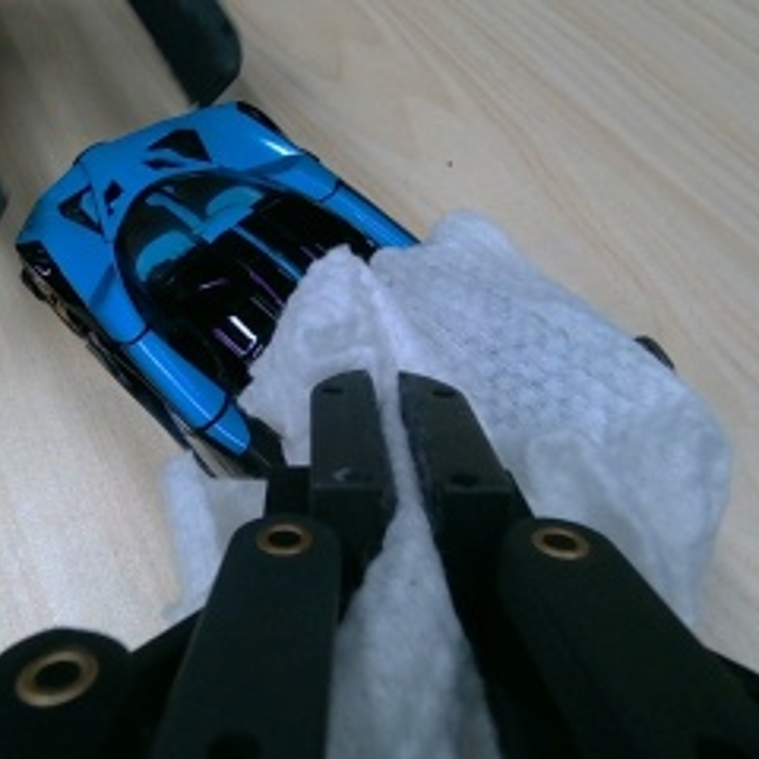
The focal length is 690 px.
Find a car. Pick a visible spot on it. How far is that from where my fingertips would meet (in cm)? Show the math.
Where the fingertips would meet: pixel (366, 419), depth ≈ 11.2 cm
Car: pixel (194, 213), depth ≈ 15.3 cm
Forward = object depth - fingertip depth = 15.3 - 11.2 = 4.1 cm
Right of the fingertips ≈ -3.5 cm
Down from the fingertips ≈ -4.3 cm
Total distance = √(forward² + right² + down²) = √(4.1² + (-3.5)² + (-4.3)²) = 6.9 cm
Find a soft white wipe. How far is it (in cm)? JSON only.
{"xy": [608, 441], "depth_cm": 10.1}
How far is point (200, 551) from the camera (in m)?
0.108
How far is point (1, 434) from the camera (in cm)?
15.1
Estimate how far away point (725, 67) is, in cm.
20.9
